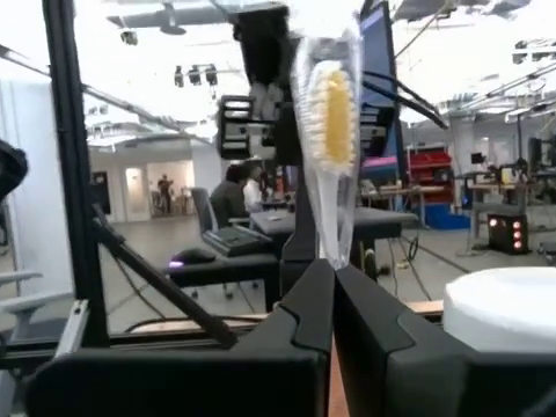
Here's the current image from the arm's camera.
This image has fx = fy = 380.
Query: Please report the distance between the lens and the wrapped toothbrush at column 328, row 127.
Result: 11.0 cm.
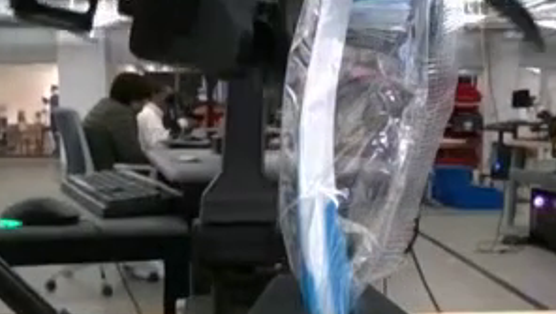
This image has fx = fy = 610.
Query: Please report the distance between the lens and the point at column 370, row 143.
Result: 10.5 cm.
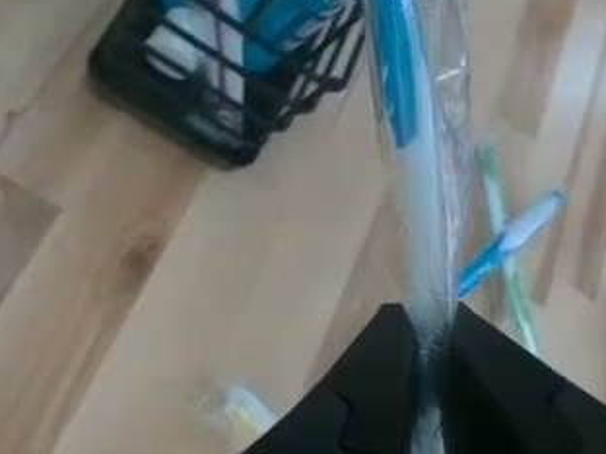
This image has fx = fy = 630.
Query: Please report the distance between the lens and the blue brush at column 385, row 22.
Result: 9.5 cm.
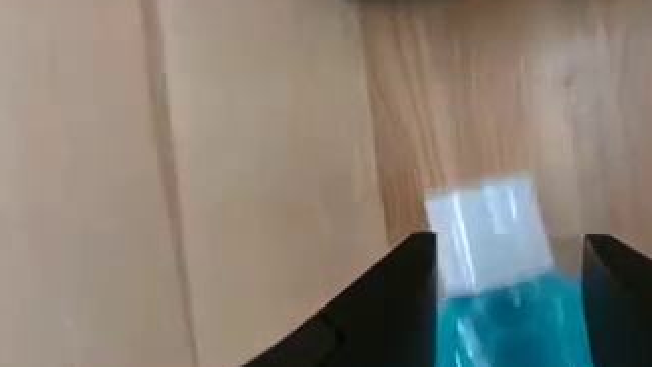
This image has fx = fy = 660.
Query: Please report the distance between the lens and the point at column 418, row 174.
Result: 14.1 cm.
